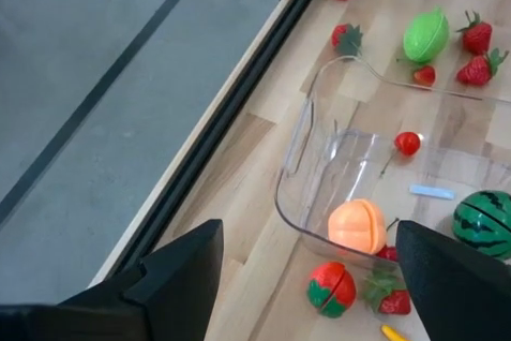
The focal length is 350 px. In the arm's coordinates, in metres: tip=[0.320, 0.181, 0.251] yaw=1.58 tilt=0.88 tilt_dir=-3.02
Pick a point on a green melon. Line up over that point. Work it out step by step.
Green melon: pixel (491, 221)
Going straight down, the gripper lands at: (326, 325)
Gap right in the picture ≈ 0.143 m
Gap up in the picture ≈ 0.072 m
Picture right, in the arm's axes = (cos(yaw), sin(yaw)) = (cos(1.58), sin(1.58)) = (-0.009, 1.000)
Picture up, in the arm's axes = (-sin(yaw), cos(yaw)) = (-1.000, -0.009)
Move = gap right × picture right + gap up × picture up = 0.143 × (-0.009, 1.000) + 0.072 × (-1.000, -0.009) = (-0.073, 0.142) m
New position = tip + move = (0.320, 0.181) + (-0.073, 0.142) = (0.247, 0.323) m
Distance to move = √((-0.073)² + 0.142²) = 0.160 m
Already lined up (within 0.02 m)? 0.160 ≥ 0.02, so no
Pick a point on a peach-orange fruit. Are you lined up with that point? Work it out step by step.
Peach-orange fruit: pixel (357, 224)
Going straight down, the gripper lands at: (326, 325)
Gap right in the picture ≈ 0.033 m
Gap up in the picture ≈ 0.077 m
Picture right, in the arm's axes = (cos(yaw), sin(yaw)) = (cos(1.58), sin(1.58)) = (-0.009, 1.000)
Picture up, in the arm's axes = (-sin(yaw), cos(yaw)) = (-1.000, -0.009)
Move = gap right × picture right + gap up × picture up = 0.033 × (-0.009, 1.000) + 0.077 × (-1.000, -0.009) = (-0.077, 0.032) m
New position = tip + move = (0.320, 0.181) + (-0.077, 0.032) = (0.243, 0.213) m
Distance to move = √((-0.077)² + 0.032²) = 0.083 m
Lined up (within 0.02 m)? 0.083 ≥ 0.02, so no
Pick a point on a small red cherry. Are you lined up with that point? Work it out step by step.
Small red cherry: pixel (407, 143)
Going straight down, the gripper lands at: (326, 325)
Gap right in the picture ≈ 0.098 m
Gap up in the picture ≈ 0.174 m
Picture right, in the arm's axes = (cos(yaw), sin(yaw)) = (cos(1.58), sin(1.58)) = (-0.009, 1.000)
Picture up, in the arm's axes = (-sin(yaw), cos(yaw)) = (-1.000, -0.009)
Move = gap right × picture right + gap up × picture up = 0.098 × (-0.009, 1.000) + 0.174 × (-1.000, -0.009) = (-0.175, 0.096) m
New position = tip + move = (0.320, 0.181) + (-0.175, 0.096) = (0.145, 0.277) m
Distance to move = √((-0.175)² + 0.096²) = 0.200 m
Lined up (within 0.02 m)? 0.200 ≥ 0.02, so no
